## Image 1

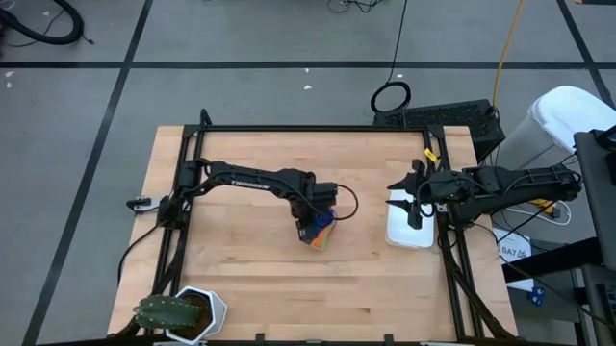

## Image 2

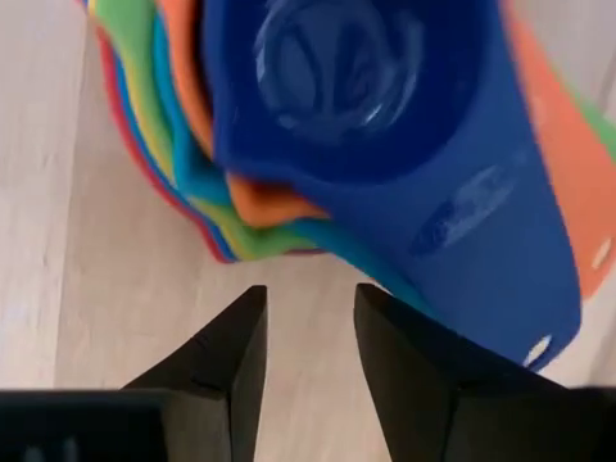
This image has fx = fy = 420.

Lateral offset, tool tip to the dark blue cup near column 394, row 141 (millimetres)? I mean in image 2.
right: 13 mm
